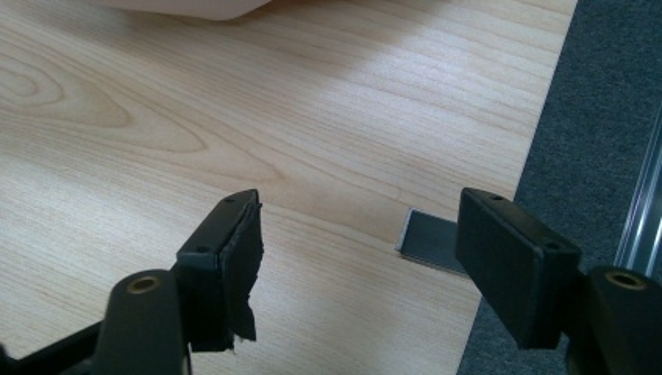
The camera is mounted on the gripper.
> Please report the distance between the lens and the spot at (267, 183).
Approx. 15.6 centimeters.
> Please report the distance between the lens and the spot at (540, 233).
Approx. 7.3 centimeters.
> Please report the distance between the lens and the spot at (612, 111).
Approx. 79.6 centimeters.
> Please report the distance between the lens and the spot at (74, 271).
Approx. 15.4 centimeters.
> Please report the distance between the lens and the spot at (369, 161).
Approx. 15.5 centimeters.
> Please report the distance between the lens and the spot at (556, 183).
Approx. 78.8 centimeters.
